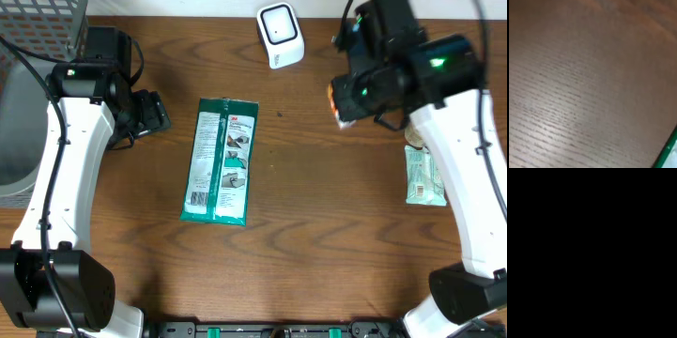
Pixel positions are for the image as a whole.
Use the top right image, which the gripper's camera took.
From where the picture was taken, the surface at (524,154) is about 29.0 centimeters away.
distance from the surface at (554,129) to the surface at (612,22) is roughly 11.3 centimeters
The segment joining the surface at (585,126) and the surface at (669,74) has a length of 9.2 centimeters.
